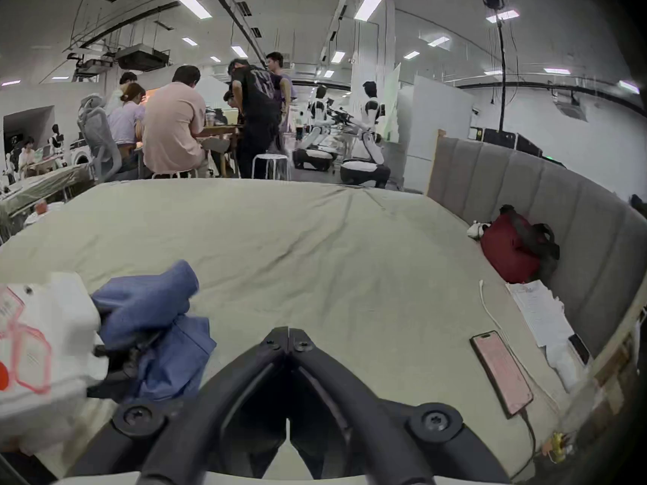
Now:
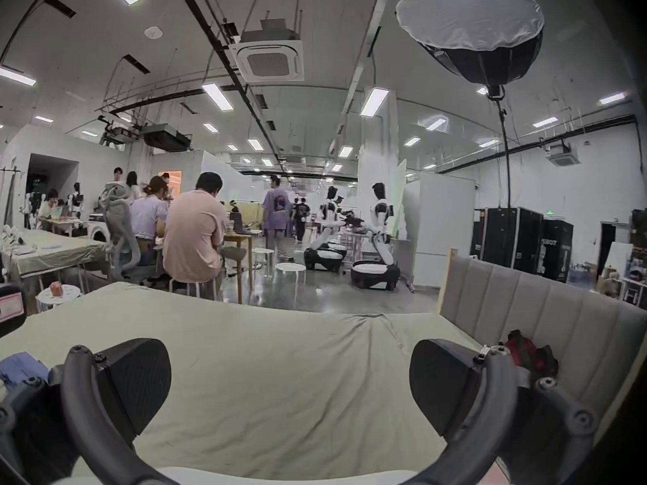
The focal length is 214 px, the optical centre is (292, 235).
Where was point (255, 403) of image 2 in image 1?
[216, 241]
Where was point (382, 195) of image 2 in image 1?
[373, 94]
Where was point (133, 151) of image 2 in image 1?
[108, 80]
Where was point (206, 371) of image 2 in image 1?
[172, 222]
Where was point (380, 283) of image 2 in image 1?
[369, 181]
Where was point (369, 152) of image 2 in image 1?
[363, 59]
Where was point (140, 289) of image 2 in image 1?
[122, 183]
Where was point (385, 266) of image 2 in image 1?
[375, 164]
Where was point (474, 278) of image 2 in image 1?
[462, 157]
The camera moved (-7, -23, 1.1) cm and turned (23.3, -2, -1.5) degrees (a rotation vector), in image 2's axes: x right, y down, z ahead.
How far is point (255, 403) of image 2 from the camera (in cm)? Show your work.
In image 1: (216, 241)
Lens distortion: too large to triangulate
Depth by eye ≈ 43.7 cm
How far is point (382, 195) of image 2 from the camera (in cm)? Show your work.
In image 1: (373, 94)
Lens distortion: too large to triangulate
Depth by eye ≈ 294.3 cm
